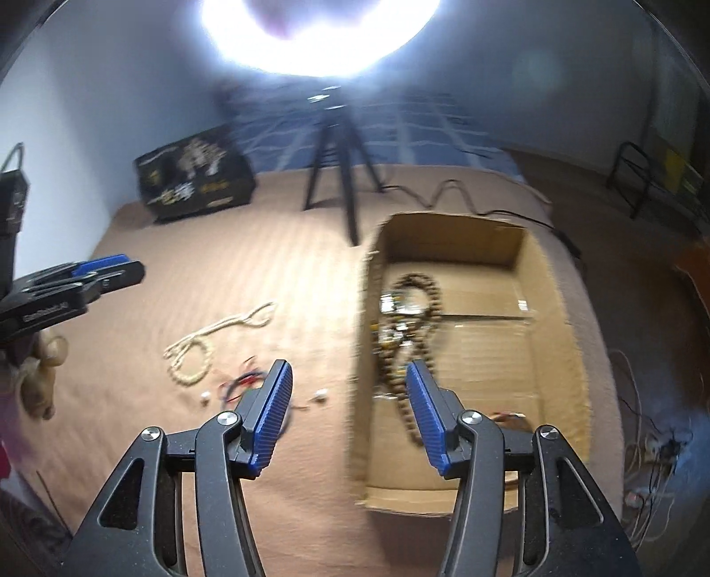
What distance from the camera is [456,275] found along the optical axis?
0.283m

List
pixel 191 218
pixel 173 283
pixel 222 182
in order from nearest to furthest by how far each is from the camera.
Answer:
pixel 173 283 < pixel 222 182 < pixel 191 218

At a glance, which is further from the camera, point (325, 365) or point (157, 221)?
point (157, 221)

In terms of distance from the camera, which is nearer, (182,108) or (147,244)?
(147,244)

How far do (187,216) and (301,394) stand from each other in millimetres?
426

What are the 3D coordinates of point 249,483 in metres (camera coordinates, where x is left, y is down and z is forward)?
(0.085, 0.160, 0.179)

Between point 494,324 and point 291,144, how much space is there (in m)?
0.659

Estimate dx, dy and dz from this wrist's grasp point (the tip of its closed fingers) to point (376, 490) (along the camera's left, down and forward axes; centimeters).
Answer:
(-1.9, 10.9, 3.5)

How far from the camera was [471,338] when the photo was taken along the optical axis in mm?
238

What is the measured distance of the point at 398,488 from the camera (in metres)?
0.165

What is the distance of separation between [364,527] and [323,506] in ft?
0.121

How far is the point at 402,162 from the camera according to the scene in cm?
50.1

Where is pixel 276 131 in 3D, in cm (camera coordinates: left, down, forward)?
(23.3, -52.1, 73.8)

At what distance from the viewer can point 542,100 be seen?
95.8 centimetres

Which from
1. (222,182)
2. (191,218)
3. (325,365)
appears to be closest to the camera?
(325,365)

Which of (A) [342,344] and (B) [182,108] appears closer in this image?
(A) [342,344]

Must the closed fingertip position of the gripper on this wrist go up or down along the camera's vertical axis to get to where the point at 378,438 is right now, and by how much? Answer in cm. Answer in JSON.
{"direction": "down", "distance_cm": 7.5}

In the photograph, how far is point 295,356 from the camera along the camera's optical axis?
0.253 m

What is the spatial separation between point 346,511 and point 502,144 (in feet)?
5.941

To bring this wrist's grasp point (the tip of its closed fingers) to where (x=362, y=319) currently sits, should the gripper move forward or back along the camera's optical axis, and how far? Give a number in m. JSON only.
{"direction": "forward", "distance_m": 0.072}

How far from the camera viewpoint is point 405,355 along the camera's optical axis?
23.3 centimetres

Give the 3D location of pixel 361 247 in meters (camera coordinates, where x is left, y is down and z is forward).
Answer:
(-0.015, -0.059, 0.340)

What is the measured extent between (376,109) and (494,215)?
0.704m

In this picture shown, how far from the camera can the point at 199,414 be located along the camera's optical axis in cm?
21.9

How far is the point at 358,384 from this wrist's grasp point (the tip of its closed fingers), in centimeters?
5.1

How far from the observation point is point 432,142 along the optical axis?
1.888 ft

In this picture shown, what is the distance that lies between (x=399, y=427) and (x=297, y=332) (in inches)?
5.37
